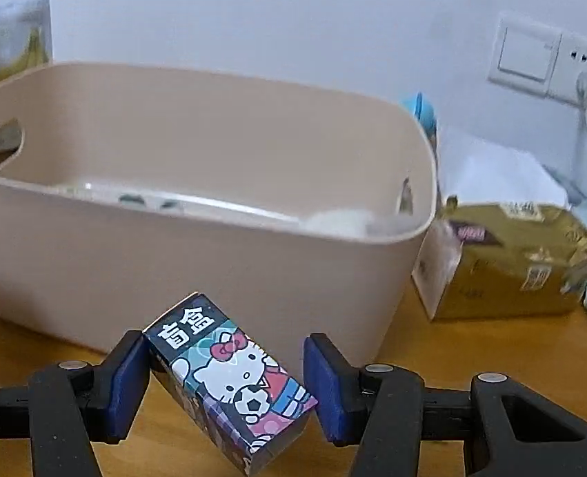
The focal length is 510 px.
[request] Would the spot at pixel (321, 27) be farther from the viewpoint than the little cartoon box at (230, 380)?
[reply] yes
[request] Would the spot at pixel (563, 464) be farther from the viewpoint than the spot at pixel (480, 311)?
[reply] no
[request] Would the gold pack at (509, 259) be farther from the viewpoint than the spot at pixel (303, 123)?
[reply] no
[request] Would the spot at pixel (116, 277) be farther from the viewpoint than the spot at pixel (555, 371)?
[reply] no
